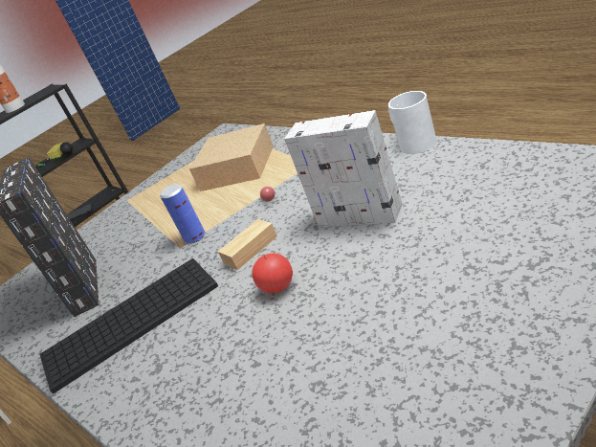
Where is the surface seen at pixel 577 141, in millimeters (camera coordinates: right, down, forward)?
(1167, -344, 2496)

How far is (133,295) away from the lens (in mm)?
1219

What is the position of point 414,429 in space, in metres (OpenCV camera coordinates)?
(0.149, 0.264, 0.760)

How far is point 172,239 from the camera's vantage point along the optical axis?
138.7 cm

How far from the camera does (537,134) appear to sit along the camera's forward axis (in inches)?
104.01

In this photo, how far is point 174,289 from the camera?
1179 millimetres

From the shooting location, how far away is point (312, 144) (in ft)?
3.599

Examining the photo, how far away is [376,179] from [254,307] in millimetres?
325

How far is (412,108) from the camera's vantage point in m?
1.275

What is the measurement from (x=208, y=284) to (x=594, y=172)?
0.744 metres

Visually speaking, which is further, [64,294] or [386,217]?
[64,294]

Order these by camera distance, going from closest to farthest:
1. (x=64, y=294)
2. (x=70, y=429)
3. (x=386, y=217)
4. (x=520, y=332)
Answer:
(x=520, y=332) < (x=386, y=217) < (x=64, y=294) < (x=70, y=429)

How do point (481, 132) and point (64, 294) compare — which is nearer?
point (64, 294)

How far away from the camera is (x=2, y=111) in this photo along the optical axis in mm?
2623

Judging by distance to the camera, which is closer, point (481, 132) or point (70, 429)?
point (70, 429)

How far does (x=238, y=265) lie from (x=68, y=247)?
37.2 cm

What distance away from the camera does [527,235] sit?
0.989 m

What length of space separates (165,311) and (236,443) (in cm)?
37.2

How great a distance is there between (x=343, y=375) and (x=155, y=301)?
1.518 ft

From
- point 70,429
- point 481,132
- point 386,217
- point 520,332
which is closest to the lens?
point 520,332

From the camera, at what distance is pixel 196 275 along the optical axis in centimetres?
119.6

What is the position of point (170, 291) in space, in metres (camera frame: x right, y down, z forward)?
(-0.256, 0.137, 1.178)

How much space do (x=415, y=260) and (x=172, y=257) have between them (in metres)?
0.567
